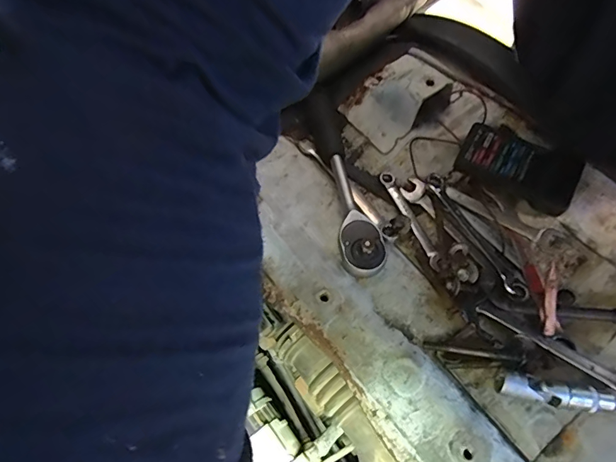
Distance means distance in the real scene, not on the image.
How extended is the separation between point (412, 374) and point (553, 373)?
0.423ft

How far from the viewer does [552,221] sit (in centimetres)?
45.6

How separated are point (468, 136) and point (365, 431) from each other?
34.0 cm

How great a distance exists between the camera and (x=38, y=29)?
110 millimetres

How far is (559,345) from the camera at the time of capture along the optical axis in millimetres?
396

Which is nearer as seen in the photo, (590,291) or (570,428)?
(570,428)

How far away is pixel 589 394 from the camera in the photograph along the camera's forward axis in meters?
0.369

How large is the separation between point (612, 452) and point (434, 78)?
38.2 cm

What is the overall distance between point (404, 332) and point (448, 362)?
0.046 metres

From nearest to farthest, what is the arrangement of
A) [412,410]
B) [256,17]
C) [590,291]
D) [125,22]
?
[125,22] < [256,17] < [412,410] < [590,291]

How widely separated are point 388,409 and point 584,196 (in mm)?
306

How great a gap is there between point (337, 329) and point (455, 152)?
24.4 cm

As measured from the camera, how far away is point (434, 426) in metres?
0.365

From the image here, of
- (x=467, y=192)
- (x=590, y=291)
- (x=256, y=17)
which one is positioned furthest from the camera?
(x=467, y=192)

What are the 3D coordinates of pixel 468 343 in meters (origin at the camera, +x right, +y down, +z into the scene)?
(0.146, 0.103, 0.399)

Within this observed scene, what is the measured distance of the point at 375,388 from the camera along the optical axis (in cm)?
37.7

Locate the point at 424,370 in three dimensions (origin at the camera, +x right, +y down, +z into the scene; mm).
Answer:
(103, 123, 387)

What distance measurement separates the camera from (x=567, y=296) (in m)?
0.422

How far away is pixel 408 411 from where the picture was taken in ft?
1.214

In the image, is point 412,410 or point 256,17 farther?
point 412,410

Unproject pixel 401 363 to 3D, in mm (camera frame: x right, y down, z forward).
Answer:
(83, 117, 387)

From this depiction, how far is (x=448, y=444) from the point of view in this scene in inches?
14.09
